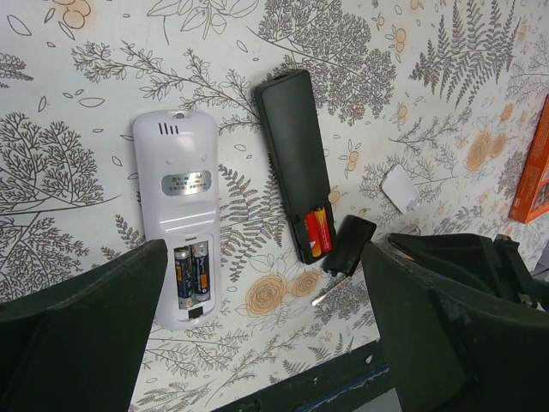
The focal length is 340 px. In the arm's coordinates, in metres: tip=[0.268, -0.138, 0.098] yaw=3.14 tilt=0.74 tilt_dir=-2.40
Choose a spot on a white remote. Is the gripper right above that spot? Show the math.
White remote: pixel (176, 215)
Where the gripper would land: (208, 205)
Gap right in the picture ~ -0.019 m
Gap up in the picture ~ -0.001 m
Picture right, in the arm's axes = (cos(yaw), sin(yaw)) = (cos(3.14), sin(3.14)) = (-1.000, 0.002)
Picture up, in the arm's axes = (-sin(yaw), cos(yaw)) = (-0.002, -1.000)
Move = gap right * picture right + gap up * picture up = -0.019 * (-1.000, 0.002) + (-0.001) * (-0.002, -1.000) = (0.019, 0.001) m
Target = tip + move = (0.268, -0.138) + (0.019, 0.001) = (0.287, -0.137) m
Distance to move = sqrt(0.019**2 + 0.001**2) = 0.019 m
Lined up (within 0.02 m)? 0.019 < 0.02, so yes
